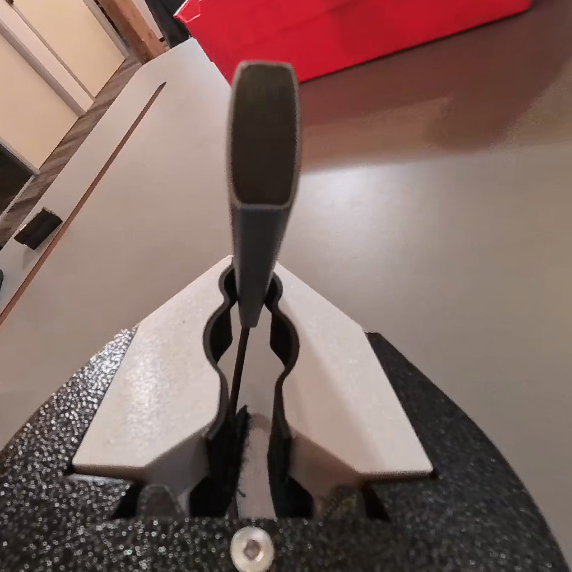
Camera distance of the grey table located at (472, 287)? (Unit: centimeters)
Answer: 18.3 cm
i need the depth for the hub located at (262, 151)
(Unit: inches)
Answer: 2.2 in
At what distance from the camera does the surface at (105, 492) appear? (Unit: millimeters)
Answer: 56 mm
